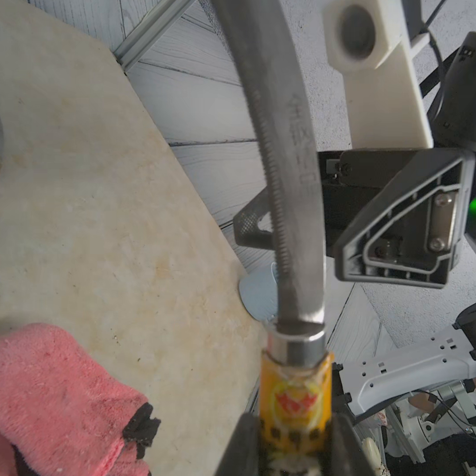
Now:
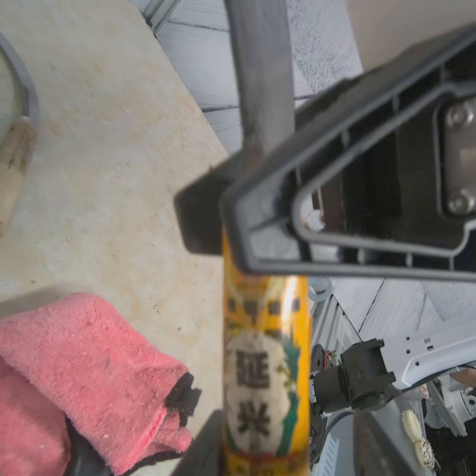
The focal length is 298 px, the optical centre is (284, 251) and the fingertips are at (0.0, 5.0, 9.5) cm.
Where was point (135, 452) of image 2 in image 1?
out of view
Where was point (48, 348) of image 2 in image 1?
[4, 379]
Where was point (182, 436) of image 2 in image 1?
[138, 469]
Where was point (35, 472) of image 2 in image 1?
out of view
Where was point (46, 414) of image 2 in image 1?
out of view
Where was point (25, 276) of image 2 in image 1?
out of view
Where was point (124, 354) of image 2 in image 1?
[81, 385]
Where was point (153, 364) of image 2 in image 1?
[111, 395]
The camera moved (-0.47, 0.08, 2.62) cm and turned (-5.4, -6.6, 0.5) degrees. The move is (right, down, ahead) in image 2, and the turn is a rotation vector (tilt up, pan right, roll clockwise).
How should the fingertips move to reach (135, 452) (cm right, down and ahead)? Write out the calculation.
Match in image 1: out of view, so can't triangulate
Estimated depth ~ 21.1 cm
Right of the camera ~ -10.6 cm
Down from the camera ~ 13.3 cm
From the fingertips = (right, down, depth) - fingertips = (-10.6, 13.3, 21.1) - (0.0, 5.0, 9.5) = (-10.6, 8.3, 11.6) cm
Would the fingertips close on that exact spot? no
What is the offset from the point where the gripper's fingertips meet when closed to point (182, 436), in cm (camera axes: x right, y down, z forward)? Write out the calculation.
Match in image 1: (138, 469)
Lens distortion: small, but non-square pixels can throw off triangulation
Estimated depth ~ 25.3 cm
Right of the camera ~ -8.7 cm
Down from the camera ~ 14.7 cm
From the fingertips = (right, down, depth) - fingertips = (-8.7, 14.7, 25.3) - (0.0, 5.0, 9.5) = (-8.7, 9.7, 15.8) cm
Would the fingertips close on that exact spot? no
